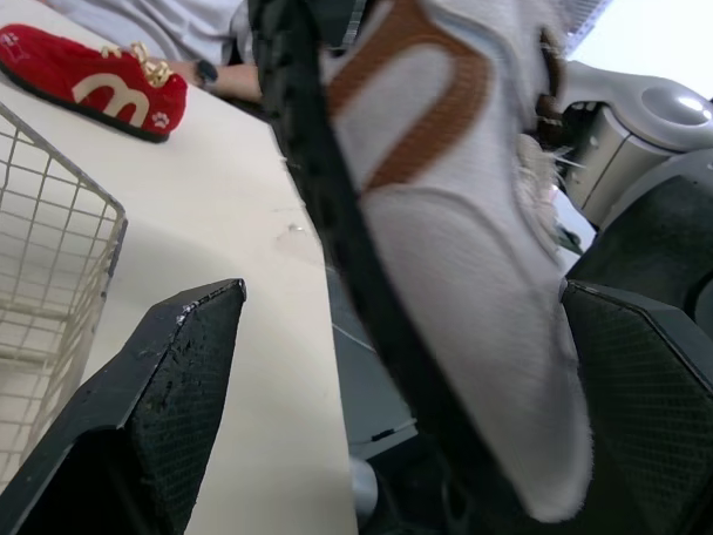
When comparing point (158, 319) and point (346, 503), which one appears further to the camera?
point (346, 503)

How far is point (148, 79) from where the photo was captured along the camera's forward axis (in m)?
0.455

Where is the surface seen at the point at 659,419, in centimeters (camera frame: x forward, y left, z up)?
(6.8, -4.5, -2.3)

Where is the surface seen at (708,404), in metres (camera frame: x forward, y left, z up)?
(0.059, -0.046, -0.018)

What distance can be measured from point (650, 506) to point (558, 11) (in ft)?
0.355

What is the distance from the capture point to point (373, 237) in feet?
0.312

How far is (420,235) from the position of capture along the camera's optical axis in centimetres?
9.0

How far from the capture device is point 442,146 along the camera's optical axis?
9.3 cm

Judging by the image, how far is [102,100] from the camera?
0.440 meters

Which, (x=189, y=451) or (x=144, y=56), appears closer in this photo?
(x=189, y=451)

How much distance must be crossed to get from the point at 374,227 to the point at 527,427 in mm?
50

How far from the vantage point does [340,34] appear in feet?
0.350

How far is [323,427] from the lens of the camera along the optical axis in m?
0.325

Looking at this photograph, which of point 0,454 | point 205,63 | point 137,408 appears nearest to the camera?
point 137,408

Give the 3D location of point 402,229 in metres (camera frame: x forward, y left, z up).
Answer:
(0.091, -0.009, 0.008)

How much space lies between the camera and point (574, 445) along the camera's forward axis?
0.287ft

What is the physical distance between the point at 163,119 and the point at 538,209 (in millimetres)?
455

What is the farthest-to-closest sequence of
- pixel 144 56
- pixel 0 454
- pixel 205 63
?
1. pixel 205 63
2. pixel 144 56
3. pixel 0 454

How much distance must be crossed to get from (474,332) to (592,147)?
0.693ft

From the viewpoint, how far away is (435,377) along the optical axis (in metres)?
0.095

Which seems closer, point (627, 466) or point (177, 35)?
point (627, 466)
